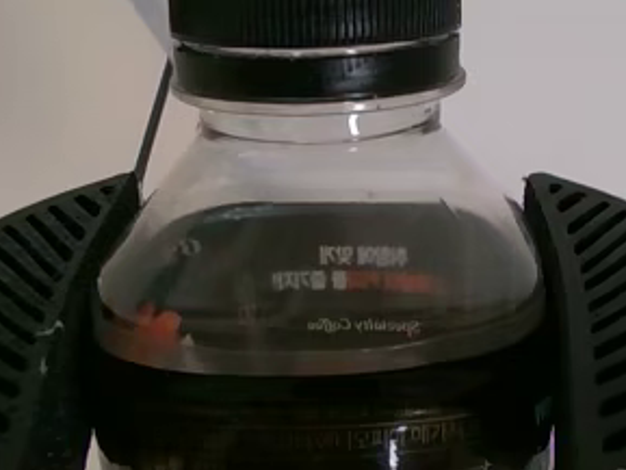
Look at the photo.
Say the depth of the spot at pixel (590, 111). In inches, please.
Around 27.8in.
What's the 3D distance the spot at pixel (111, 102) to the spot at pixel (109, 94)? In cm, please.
Around 0.8cm.
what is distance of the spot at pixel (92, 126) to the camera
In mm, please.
Around 677mm.
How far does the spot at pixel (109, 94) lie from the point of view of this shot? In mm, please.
Around 696mm.
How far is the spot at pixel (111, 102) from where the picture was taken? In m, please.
Around 0.701m.
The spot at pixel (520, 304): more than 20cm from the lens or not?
No.
